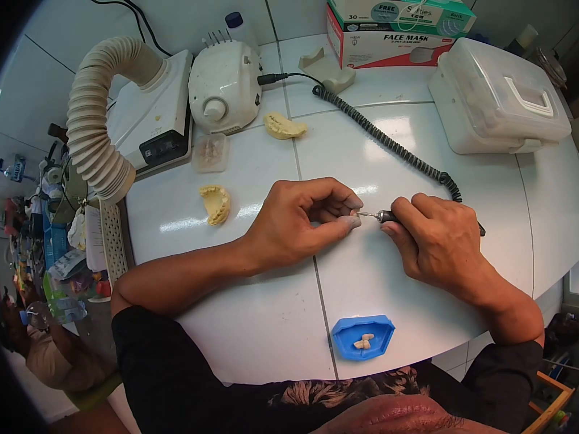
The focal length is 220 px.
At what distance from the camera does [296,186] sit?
0.216 meters

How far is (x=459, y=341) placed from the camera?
0.236 meters

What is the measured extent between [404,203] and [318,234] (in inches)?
3.88

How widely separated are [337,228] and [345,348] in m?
0.173

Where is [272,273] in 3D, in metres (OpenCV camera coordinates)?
(-0.023, 0.074, 0.288)

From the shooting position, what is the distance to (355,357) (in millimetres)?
253

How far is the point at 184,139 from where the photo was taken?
0.961 ft

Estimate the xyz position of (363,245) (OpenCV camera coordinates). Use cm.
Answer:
(9.5, 3.7, 27.4)

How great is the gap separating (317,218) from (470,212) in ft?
0.618

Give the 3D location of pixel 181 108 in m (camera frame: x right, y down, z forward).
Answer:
(-0.172, -0.164, 0.285)

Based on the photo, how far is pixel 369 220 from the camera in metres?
0.273

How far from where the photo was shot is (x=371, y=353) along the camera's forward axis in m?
0.253

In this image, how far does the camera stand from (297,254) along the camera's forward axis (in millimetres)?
225

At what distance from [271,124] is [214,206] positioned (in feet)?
0.457

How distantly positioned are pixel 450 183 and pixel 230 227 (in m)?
0.318

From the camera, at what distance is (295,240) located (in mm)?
221

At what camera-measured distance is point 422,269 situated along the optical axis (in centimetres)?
20.7
